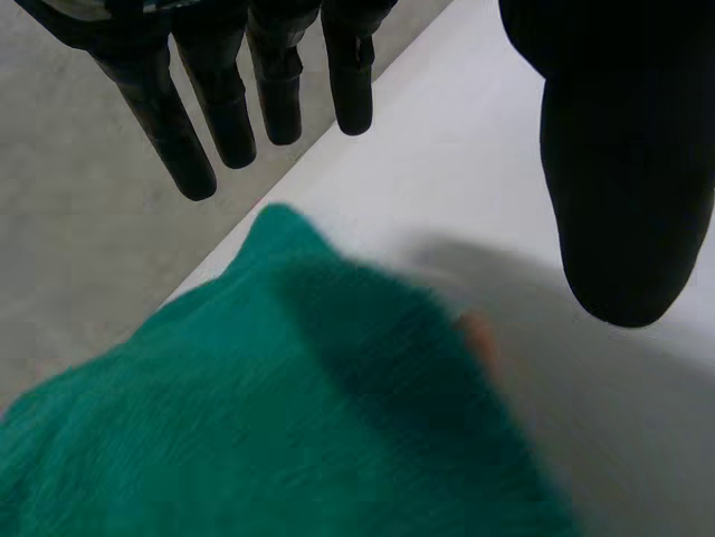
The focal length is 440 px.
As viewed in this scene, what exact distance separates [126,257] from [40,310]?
0.12 m

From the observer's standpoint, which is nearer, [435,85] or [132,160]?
[435,85]

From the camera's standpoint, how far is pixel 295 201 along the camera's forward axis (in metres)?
0.46

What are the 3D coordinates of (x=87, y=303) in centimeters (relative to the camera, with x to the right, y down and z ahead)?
(-34.8, 4.0, 55.9)

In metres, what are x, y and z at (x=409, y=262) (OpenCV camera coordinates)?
(0.027, -0.005, 0.230)

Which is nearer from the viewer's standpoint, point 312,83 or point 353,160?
point 353,160

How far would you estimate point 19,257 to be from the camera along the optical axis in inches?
20.39

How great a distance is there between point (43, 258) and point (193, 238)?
0.17 m

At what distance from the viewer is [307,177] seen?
503 millimetres

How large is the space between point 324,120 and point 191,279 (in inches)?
11.28

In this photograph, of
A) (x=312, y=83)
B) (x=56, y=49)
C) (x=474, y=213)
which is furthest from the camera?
(x=312, y=83)

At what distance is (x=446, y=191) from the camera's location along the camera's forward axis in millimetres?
253

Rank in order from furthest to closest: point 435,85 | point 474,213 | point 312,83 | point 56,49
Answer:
1. point 312,83
2. point 56,49
3. point 435,85
4. point 474,213

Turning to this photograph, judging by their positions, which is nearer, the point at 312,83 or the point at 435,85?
the point at 435,85

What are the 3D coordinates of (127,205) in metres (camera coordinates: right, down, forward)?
(-0.291, -0.085, 0.551)

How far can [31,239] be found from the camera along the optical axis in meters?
0.52

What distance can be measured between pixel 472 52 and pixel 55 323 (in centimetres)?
57.5

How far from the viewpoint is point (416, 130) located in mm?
355

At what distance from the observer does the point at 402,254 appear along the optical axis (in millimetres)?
239

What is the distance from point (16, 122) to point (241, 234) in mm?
273

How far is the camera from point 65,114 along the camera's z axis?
0.50 m

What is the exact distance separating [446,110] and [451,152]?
7.5cm

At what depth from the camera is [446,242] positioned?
22.1cm
